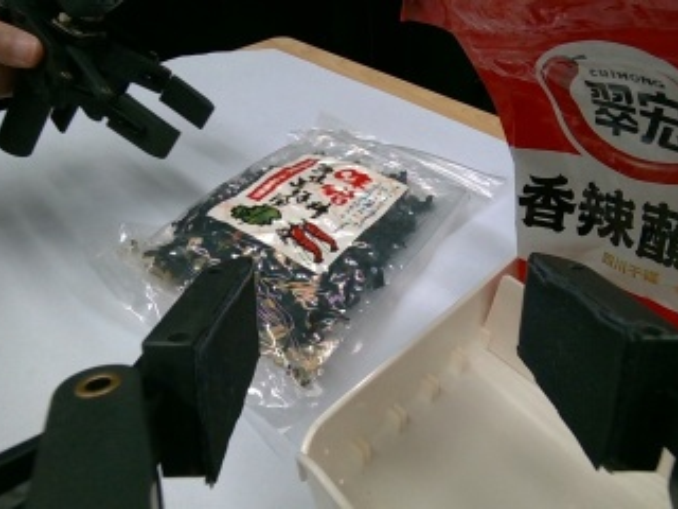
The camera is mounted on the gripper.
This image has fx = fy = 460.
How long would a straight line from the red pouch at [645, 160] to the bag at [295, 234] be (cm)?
20.3 cm
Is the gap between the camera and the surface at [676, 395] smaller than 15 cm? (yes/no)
yes
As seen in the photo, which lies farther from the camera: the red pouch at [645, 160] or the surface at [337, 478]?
the surface at [337, 478]
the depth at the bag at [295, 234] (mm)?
312 mm
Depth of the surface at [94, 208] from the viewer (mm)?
383 mm
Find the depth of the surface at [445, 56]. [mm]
1603 mm
